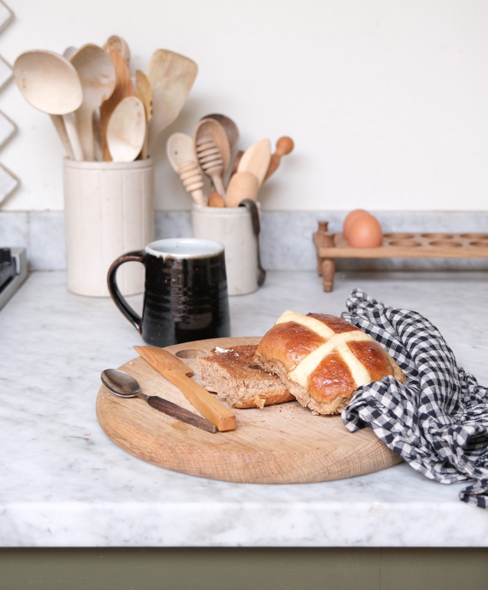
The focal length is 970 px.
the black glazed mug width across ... 12.0 cm.
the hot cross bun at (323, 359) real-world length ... 12.1 cm.
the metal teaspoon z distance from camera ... 78.5 cm.
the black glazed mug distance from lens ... 90.0 cm.
